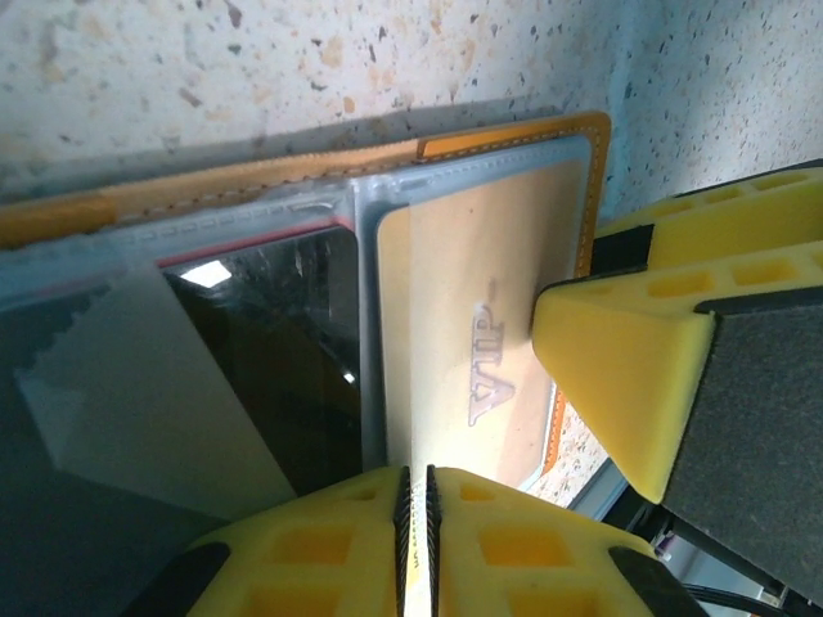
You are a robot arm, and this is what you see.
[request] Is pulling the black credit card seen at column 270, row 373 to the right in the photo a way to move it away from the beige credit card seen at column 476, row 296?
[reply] no
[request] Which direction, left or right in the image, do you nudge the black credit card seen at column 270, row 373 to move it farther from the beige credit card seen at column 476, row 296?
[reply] left
